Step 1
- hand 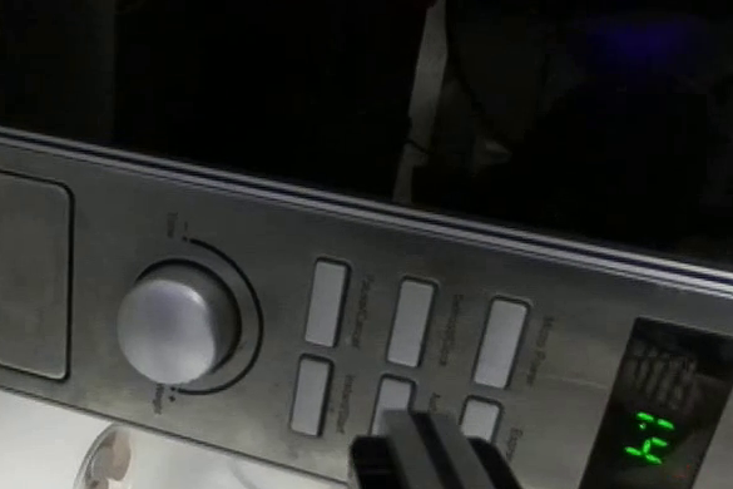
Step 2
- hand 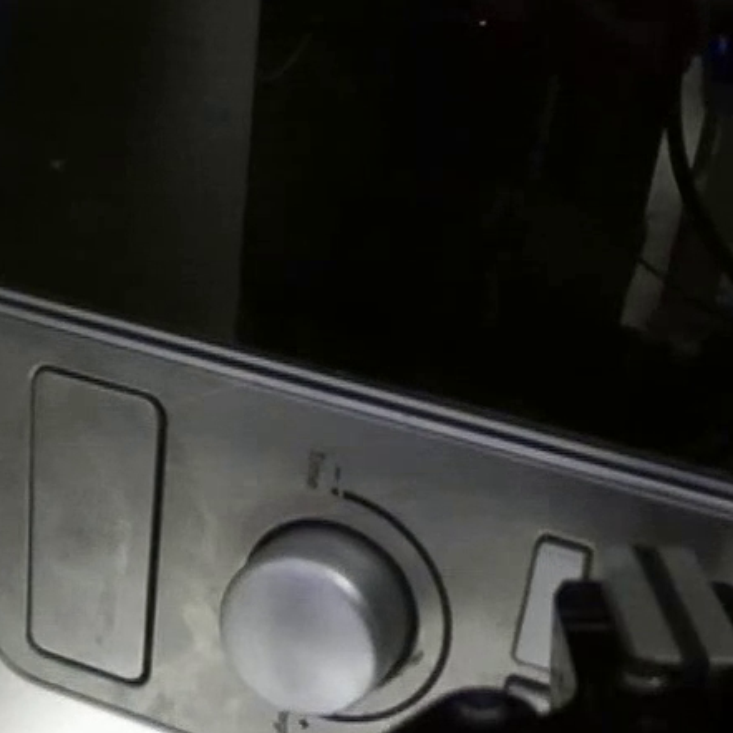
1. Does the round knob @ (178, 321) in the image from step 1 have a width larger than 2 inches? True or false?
False
